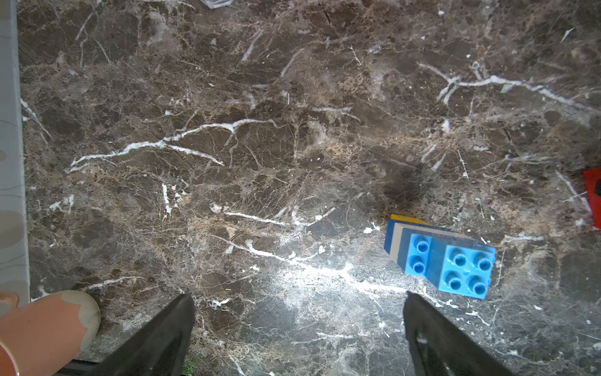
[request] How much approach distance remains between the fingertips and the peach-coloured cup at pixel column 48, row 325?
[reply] 9.4 centimeters.
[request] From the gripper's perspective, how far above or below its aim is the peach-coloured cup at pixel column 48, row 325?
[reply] Down: 16.4 centimeters.
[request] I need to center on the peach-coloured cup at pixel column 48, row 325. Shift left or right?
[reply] Left.
